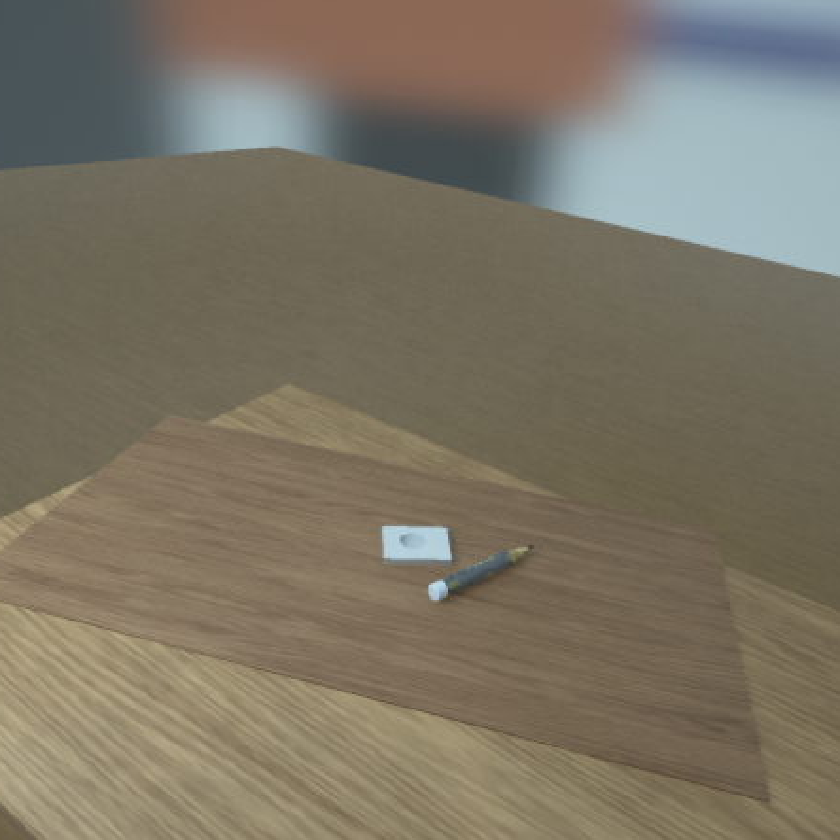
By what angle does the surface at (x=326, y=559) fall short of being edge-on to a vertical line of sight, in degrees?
Around 90 degrees.
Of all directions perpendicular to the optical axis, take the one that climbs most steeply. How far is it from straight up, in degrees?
Around 29 degrees.
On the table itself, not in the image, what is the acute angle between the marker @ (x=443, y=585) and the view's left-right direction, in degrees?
Around 36 degrees.
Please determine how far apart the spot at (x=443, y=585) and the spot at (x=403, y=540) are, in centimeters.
Around 8.5 cm.
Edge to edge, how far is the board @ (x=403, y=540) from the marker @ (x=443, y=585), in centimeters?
Around 1.8 cm.
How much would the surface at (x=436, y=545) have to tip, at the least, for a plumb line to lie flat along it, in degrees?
Around 90 degrees.
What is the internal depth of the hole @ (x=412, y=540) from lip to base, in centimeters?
Around 0.6 cm.
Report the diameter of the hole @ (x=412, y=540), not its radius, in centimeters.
Around 2.4 cm.
